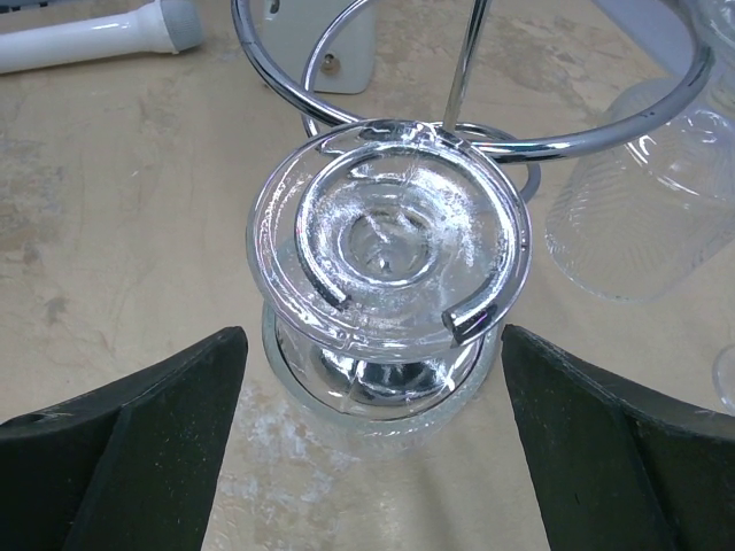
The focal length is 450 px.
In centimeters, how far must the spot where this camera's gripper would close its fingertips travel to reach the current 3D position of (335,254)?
6.5

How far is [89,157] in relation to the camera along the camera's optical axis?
40.3 cm

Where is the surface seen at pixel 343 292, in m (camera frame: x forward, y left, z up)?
(0.086, 0.006, -0.002)

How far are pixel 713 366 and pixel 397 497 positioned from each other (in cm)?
25.2

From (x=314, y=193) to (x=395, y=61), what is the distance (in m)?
0.45

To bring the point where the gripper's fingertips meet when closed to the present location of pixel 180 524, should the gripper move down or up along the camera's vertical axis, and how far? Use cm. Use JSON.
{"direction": "down", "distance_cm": 3.8}

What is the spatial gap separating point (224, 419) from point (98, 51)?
18.81 inches

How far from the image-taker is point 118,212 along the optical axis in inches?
14.78

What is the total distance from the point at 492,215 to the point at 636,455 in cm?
4.9

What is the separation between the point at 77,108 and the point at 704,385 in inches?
23.20

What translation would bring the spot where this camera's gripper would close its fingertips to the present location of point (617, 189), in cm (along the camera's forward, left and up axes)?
(2.5, -9.5, 5.4)

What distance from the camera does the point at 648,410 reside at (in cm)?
7.7

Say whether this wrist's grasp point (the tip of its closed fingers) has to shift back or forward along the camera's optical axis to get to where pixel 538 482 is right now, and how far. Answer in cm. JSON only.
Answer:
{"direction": "back", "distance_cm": 3.5}

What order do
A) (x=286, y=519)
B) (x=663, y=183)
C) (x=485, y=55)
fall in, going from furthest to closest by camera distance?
(x=485, y=55) → (x=286, y=519) → (x=663, y=183)

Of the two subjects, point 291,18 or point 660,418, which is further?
point 291,18

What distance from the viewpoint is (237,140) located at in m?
0.42

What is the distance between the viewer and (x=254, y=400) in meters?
0.31

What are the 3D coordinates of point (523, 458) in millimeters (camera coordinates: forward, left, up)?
(294, -96, -115)

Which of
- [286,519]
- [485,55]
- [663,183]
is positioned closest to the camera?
[663,183]

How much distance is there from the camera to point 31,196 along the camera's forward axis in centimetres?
38.0

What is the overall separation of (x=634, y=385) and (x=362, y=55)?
1.358 ft

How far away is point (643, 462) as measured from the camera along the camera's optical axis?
66mm

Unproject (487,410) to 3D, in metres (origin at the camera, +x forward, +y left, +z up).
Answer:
(0.308, -0.076, -0.087)

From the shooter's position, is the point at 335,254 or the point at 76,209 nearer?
the point at 335,254

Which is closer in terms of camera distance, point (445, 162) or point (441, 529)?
point (445, 162)

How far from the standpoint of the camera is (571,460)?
9.3 centimetres

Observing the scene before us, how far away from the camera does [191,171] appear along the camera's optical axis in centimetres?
39.9
